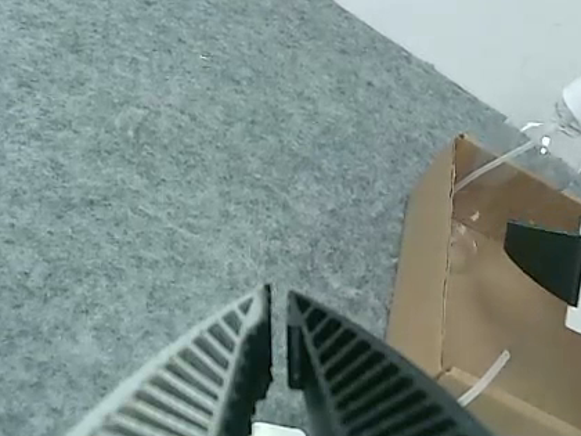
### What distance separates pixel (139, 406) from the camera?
10.0 centimetres

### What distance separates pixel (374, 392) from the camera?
10.2 centimetres

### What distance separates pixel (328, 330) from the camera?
12.2 centimetres

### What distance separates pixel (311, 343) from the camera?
11.8 centimetres

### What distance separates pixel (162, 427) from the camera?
9.6 centimetres

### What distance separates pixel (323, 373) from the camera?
10.9 centimetres

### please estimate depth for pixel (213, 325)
12.2 centimetres

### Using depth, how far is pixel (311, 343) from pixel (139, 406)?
3.3 centimetres

